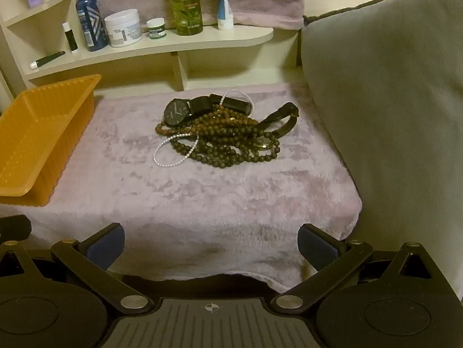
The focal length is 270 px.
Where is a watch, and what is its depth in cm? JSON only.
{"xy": [179, 111], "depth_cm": 39.6}
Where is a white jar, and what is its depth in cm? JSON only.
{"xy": [122, 26], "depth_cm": 40.8}
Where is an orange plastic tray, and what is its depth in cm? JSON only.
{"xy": [20, 160], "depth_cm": 40.0}
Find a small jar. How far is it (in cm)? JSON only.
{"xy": [155, 26], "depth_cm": 42.4}
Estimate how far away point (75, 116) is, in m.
0.378
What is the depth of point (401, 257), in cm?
6.4
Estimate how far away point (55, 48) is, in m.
0.503
